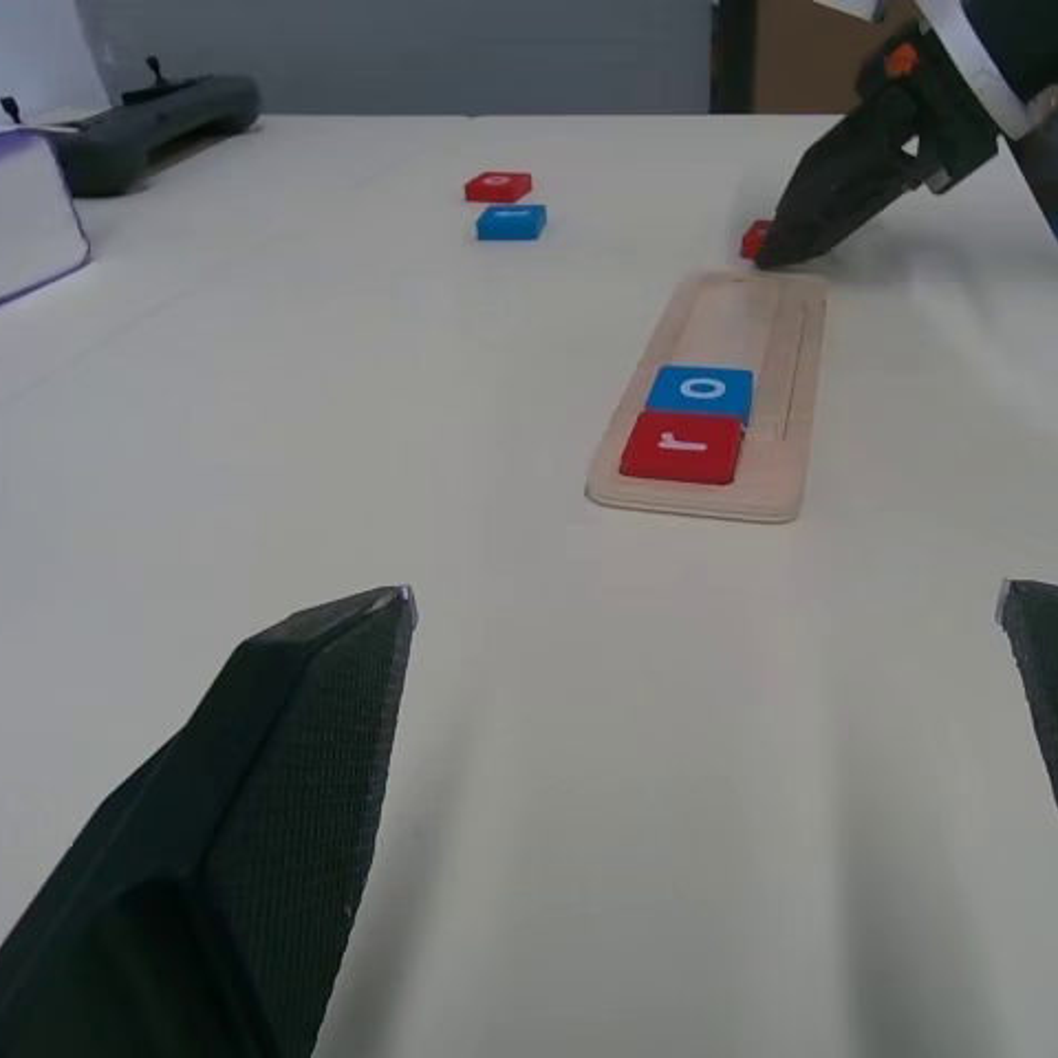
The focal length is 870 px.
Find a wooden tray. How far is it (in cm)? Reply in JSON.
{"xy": [752, 320], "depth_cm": 34.5}
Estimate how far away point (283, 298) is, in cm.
40.0
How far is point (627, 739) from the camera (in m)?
0.181
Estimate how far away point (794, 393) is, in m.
0.294
